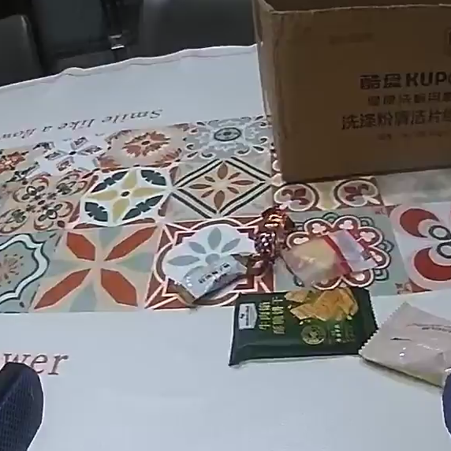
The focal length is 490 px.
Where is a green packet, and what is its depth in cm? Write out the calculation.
Position in the image: (307, 322)
Edge pixels: (234, 329), (373, 317)
Size in the image = sqrt((373 - 234)^2 + (329 - 317)^2) = 140 px
Actual size ≈ 8.8 cm
Distance from the camera = focal length * actual size / size in the image = 490 * 8.8 / 140 = 30.8 cm
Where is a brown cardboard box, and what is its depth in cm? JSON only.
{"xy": [377, 72], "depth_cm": 35.9}
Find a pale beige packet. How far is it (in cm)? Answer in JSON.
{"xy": [416, 343], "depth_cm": 26.1}
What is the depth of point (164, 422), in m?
0.257
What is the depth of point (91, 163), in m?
0.513
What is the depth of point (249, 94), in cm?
61.0
